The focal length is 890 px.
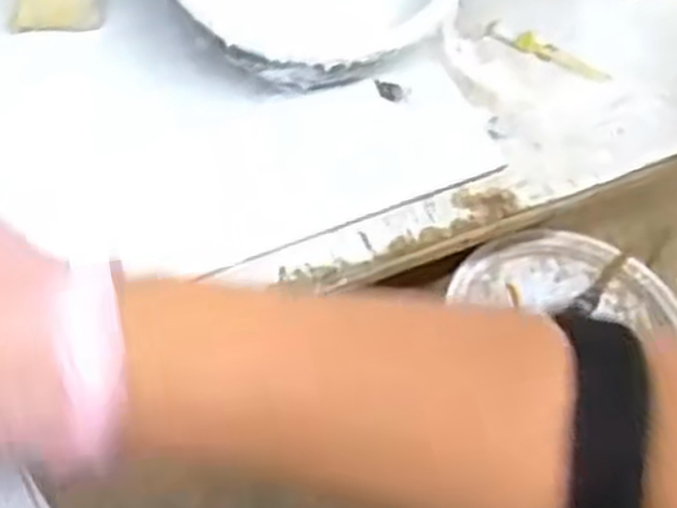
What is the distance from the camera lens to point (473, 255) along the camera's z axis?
1168mm

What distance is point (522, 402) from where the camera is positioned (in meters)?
0.26

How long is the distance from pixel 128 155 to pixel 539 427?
0.49 m

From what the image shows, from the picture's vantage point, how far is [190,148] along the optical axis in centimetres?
69.8

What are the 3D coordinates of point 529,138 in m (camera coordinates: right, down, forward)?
(0.136, -0.086, 0.739)

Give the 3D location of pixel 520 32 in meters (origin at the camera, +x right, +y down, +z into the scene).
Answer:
(0.139, -0.179, 0.796)

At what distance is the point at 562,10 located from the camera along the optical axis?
82.1 cm

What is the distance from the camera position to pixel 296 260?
647 mm

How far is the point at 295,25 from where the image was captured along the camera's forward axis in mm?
655

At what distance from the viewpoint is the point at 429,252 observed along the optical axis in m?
0.68

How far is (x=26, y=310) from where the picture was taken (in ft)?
0.75

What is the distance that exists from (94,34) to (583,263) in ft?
2.41

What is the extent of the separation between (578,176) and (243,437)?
53.0 centimetres

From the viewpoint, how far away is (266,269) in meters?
0.64

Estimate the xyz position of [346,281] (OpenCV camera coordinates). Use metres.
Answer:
(0.002, 0.020, 0.660)

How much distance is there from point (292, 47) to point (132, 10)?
150 millimetres
